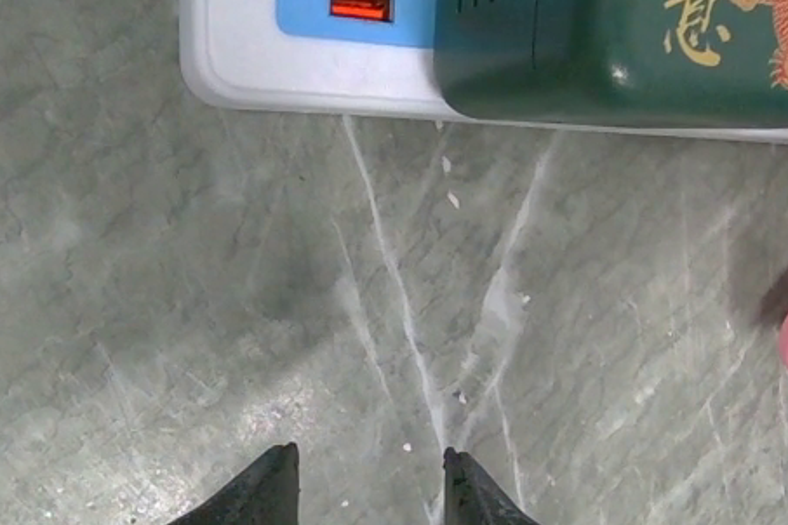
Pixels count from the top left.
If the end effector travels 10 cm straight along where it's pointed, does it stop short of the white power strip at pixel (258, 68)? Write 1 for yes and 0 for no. 0
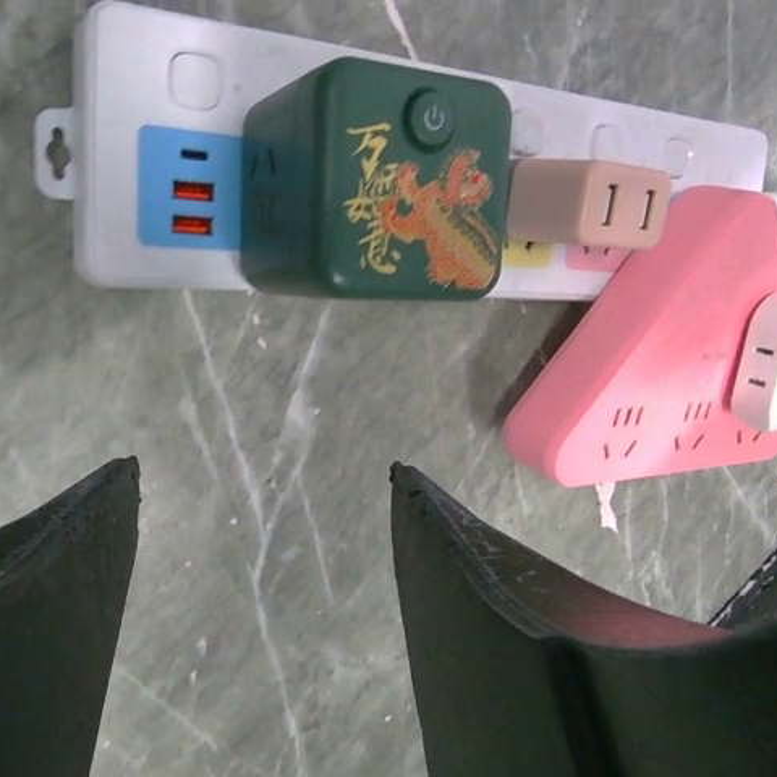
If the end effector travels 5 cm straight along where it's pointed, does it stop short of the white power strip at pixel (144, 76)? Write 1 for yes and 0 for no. 1
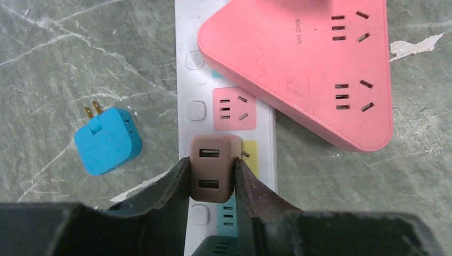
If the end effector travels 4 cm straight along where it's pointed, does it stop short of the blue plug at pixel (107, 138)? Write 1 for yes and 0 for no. 1
